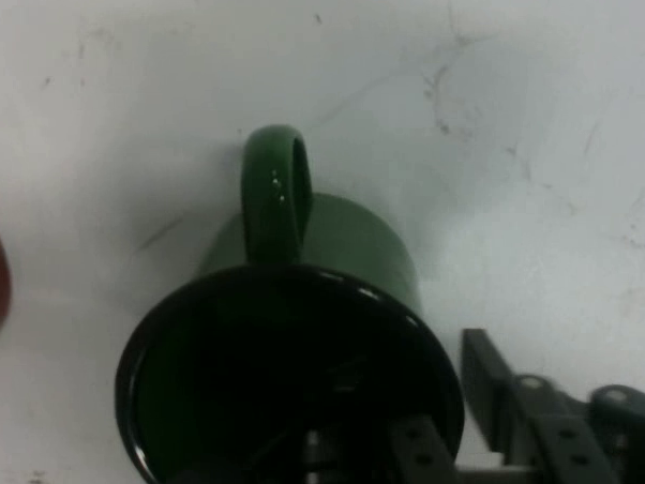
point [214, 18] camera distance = 0.211 metres
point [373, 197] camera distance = 0.232 metres
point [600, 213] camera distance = 0.230 metres
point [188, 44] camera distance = 0.215 metres
